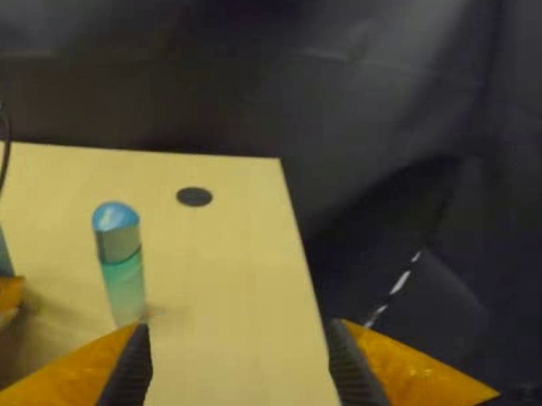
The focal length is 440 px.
Pixel (x=444, y=384) sits 10.4 cm from the camera.
In this photo, of pixel (x=357, y=269) and pixel (x=107, y=35), the more distant one is pixel (x=357, y=269).
The depth of pixel (x=107, y=191) is 57.7 cm.
Pixel (x=107, y=35) lies at a distance from pixel (x=444, y=384) of about 67.0 cm.
In this image, the depth of pixel (x=522, y=96) is roughly 61.2 cm.
The distance from the camera to pixel (x=117, y=171) is 62.7 cm.
Pixel (x=243, y=101) is at a depth of 66.4 cm.
